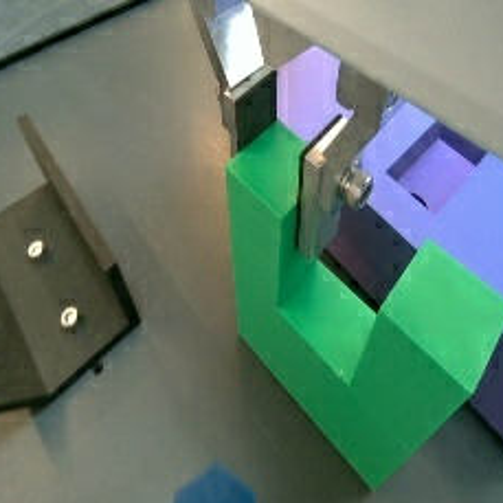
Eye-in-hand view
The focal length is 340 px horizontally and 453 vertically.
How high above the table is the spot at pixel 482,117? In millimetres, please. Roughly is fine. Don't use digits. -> one hundred fifty-four millimetres
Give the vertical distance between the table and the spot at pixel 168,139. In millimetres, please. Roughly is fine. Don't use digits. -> zero millimetres
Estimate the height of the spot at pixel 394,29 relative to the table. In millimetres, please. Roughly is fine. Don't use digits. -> one hundred fifty-eight millimetres
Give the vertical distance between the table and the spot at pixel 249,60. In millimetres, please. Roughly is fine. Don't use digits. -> one hundred sixteen millimetres
